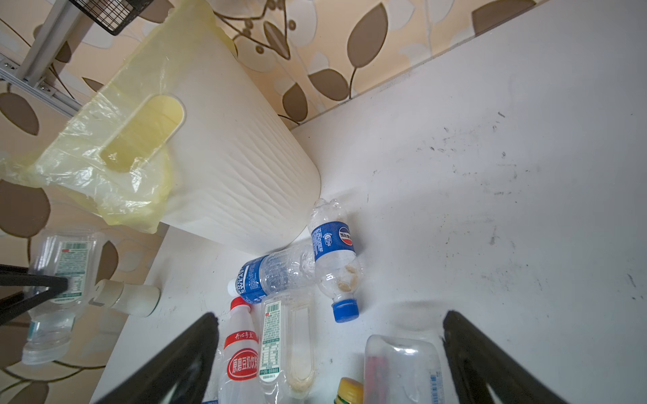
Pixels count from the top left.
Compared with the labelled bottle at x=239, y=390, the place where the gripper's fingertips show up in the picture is higher.
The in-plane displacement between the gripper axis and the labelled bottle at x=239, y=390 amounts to 0.109 m to the left and 0.228 m down.
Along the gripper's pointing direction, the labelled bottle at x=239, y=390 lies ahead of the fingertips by 0.084 m.
